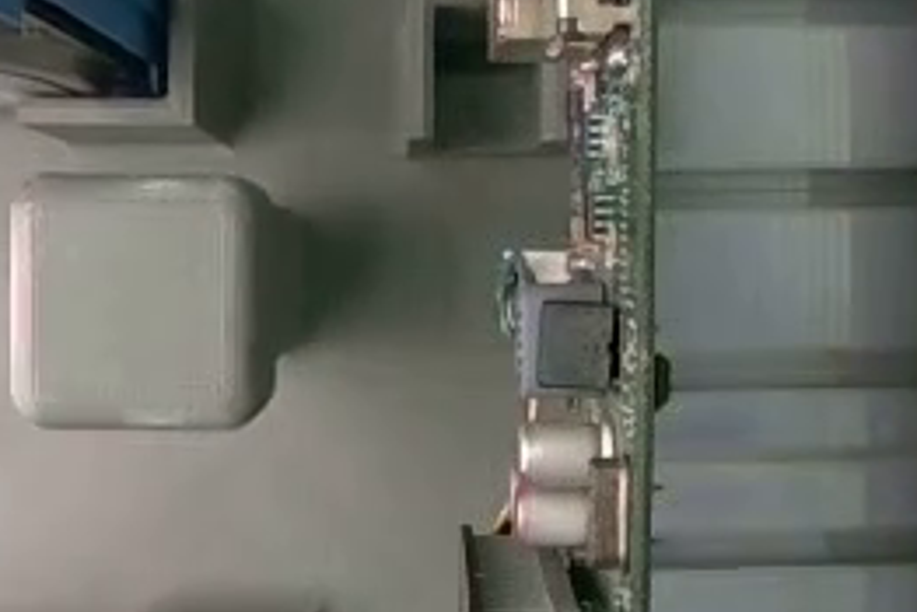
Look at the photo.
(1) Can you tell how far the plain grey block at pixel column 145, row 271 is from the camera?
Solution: 6.1 inches
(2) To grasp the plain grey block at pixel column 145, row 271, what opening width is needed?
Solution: 1.1 inches
